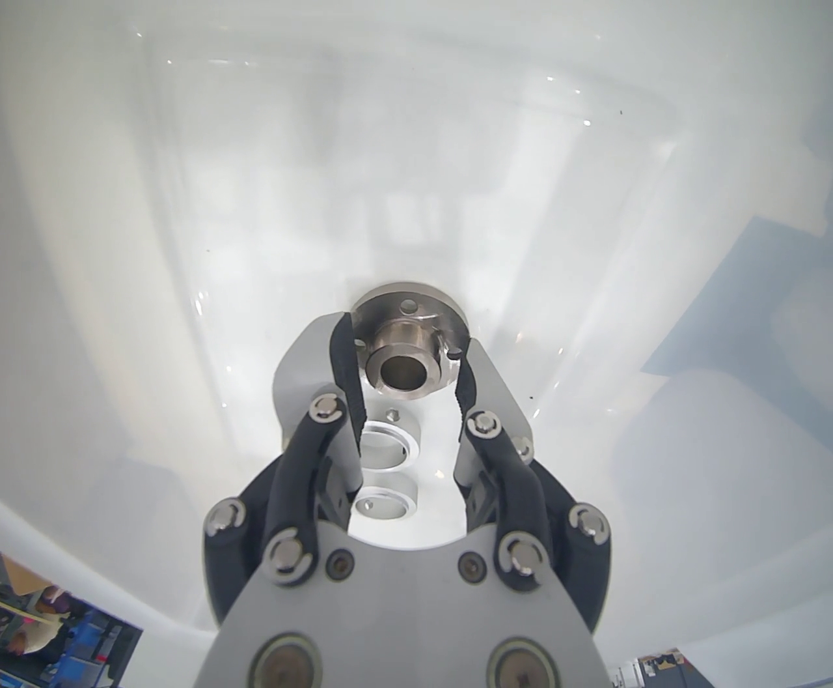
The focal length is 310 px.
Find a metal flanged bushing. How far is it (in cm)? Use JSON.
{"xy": [412, 333], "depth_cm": 12.2}
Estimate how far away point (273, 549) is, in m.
0.058
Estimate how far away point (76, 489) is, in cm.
18.7
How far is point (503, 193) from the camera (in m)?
0.103
